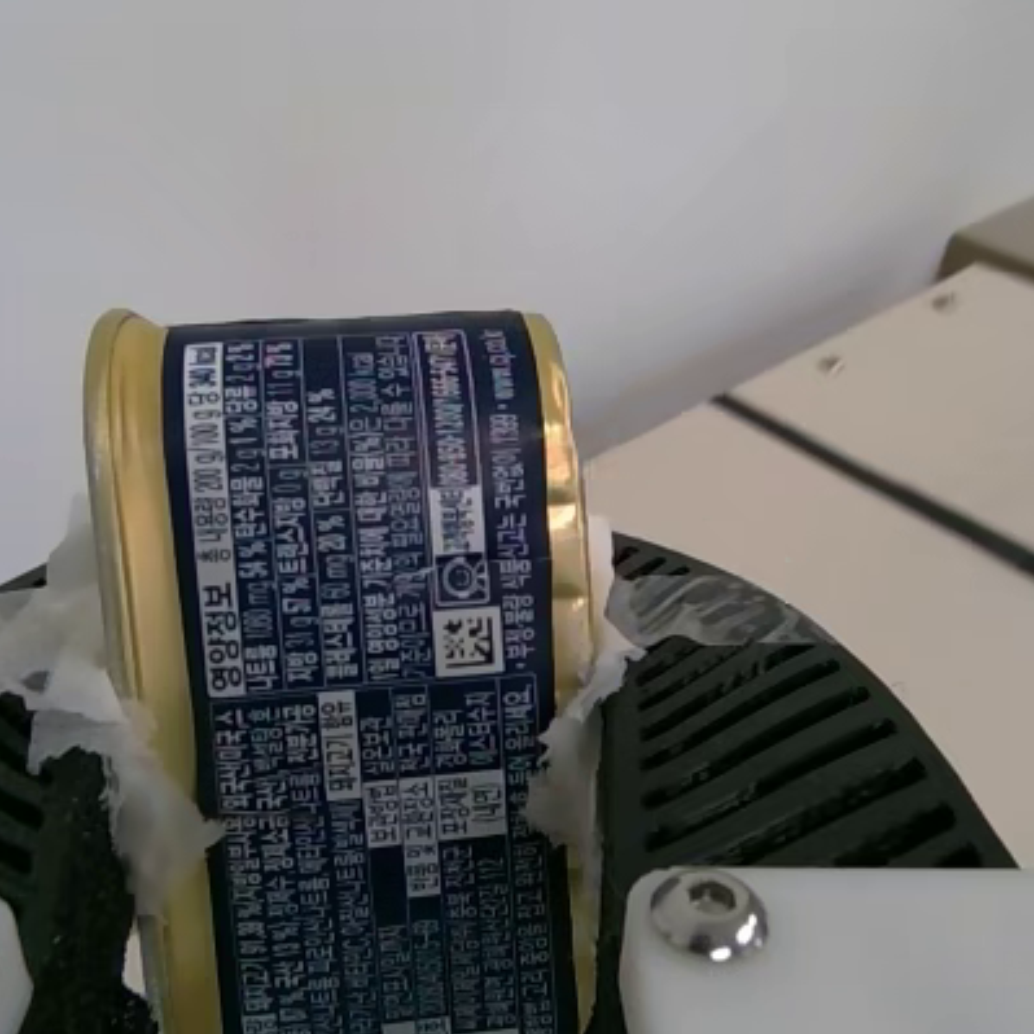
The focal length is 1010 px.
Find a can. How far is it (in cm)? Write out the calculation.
Pixel: (340, 509)
Edge pixels: (152, 734), (572, 690)
Span in the image = sqrt((572 - 152)^2 + (734 - 690)^2) = 422 px
Physical span: about 4.1 cm
Depth = focal length * physical span / span in the image = 1010 * 4.1 / 422 = 9.8 cm
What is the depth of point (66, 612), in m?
0.10
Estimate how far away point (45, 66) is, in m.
0.31
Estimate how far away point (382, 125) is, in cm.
39.1
